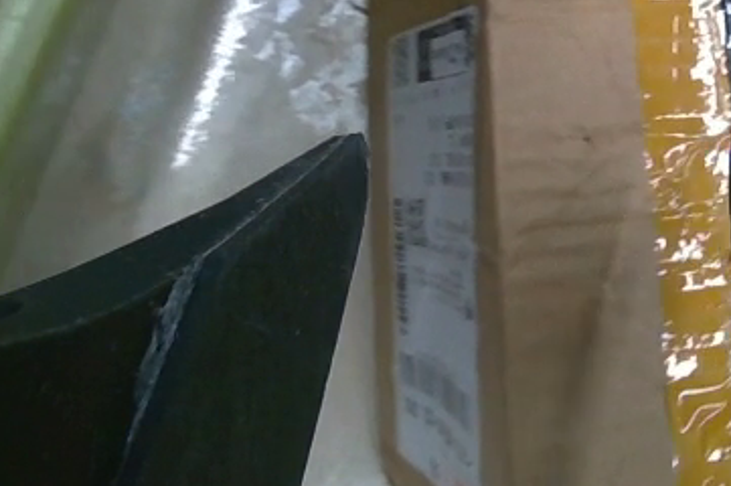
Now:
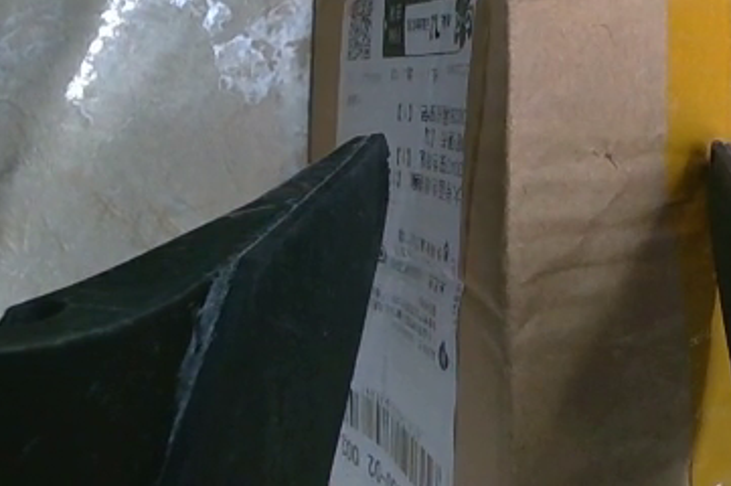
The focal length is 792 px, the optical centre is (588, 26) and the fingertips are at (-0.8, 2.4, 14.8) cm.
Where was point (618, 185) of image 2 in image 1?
[596, 161]
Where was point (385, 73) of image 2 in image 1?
[420, 95]
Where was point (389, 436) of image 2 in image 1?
[438, 387]
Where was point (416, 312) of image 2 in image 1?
[448, 281]
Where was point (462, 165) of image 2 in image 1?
[472, 157]
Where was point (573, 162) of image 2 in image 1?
[553, 145]
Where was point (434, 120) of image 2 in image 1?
[454, 127]
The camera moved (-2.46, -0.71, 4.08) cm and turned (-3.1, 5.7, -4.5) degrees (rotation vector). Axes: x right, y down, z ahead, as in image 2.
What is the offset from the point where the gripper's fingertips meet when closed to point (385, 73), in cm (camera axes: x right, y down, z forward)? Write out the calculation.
Same point in image 1: (420, 95)
Lens distortion: small
Without the rotation = (420, 95) rotated by (3.1, -5.7, 4.5) degrees = (333, 36)
Disparity in x = 333 − 385 = -52 px
Pixels from centre = 333 − 588 = -255 px
Depth = (focal length × move right − pixels from centre × move ahead) / disparity = (792 × (-2.46) − (-255) × 4.08) / (-52) = (-1948.32 − (-1040.4)) / (-52) = -907.92 / (-52) = 17.5 cm
Right of the camera = (x − centre x) × depth / focal length = (385 − 588) × 17.5 / 792 = -4.5 cm
Down from the camera = (y − centre y) × depth / focal length = (73 − 26) × 17.5 / 792 = 1.0 cm
From the fingertips = (right, down, depth) − fingertips = (-4.5, 1.0, 17.5) − (-0.8, 2.4, 14.8) = (-3.7, -1.4, 2.7) cm
Between the fingers? no
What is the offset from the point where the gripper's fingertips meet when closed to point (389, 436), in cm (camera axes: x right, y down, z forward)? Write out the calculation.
Same point in image 1: (438, 387)
Lens distortion: small
Without the rotation = (438, 387) rotated by (3.1, -5.7, 4.5) degrees = (332, 329)
Disparity in y = 329 − 436 = -107 px
Pixels from centre = 329 − 26 = 303 px
Depth = (focal length × move down − pixels from centre × move ahead) / disparity = (792 × (-0.71) − 303 × 4.08) / (-107) = (-562.32 − 1236.24) / (-107) = -1798.56 / (-107) = 16.8 cm
Right of the camera = (x − centre x) × depth / focal length = (389 − 588) × 16.8 / 792 = -4.2 cm
Down from the camera = (y − centre y) × depth / focal length = (436 − 26) × 16.8 / 792 = 8.7 cm
From the fingertips = (right, down, depth) − fingertips = (-4.2, 8.7, 16.8) − (-0.8, 2.4, 14.8) = (-3.4, 6.3, 2.0) cm
Between the fingers? no
